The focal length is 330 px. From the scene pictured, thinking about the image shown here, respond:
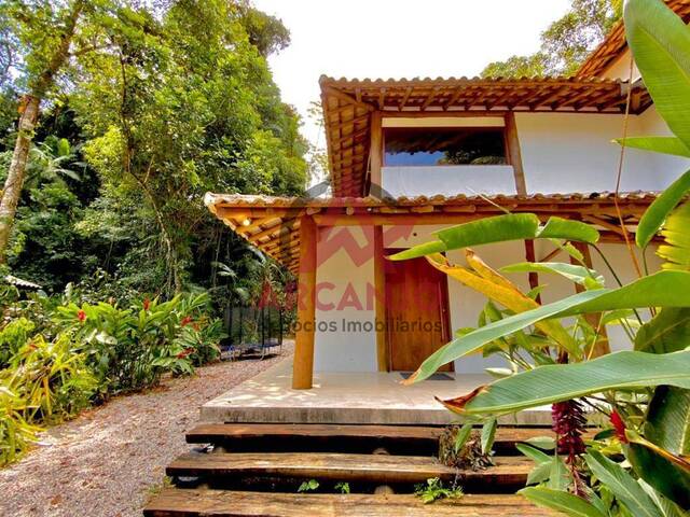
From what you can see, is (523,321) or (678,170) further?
(678,170)

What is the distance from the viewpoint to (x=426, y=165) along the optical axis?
19.6ft

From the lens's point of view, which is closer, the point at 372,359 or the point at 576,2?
the point at 372,359

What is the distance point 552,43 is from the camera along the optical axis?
12.3m

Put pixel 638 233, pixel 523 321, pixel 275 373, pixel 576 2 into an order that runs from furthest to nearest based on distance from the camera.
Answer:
pixel 576 2
pixel 275 373
pixel 638 233
pixel 523 321

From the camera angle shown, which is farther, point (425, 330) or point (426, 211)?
point (425, 330)

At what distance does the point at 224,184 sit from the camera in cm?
1002

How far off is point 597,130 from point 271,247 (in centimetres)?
685

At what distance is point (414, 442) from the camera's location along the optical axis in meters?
2.96

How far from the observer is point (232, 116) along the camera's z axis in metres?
10.5

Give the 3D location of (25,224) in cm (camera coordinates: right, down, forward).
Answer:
(-1217, -129, 1239)

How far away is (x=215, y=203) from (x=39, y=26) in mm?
6750

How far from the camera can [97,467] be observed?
3420 mm

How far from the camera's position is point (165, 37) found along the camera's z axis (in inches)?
332

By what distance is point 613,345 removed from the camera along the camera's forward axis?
5492mm

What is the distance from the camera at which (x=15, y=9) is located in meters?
6.36

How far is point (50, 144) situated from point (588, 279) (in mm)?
20965

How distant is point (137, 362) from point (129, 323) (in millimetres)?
777

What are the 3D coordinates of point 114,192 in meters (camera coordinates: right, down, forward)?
(-7.45, -2.15, 10.54)

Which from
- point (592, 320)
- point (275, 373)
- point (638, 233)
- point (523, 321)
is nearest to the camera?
point (523, 321)

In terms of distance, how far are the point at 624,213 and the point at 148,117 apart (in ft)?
33.9

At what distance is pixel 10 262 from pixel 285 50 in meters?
15.2

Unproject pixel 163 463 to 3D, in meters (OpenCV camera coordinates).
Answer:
(-1.96, 2.21, 3.51)
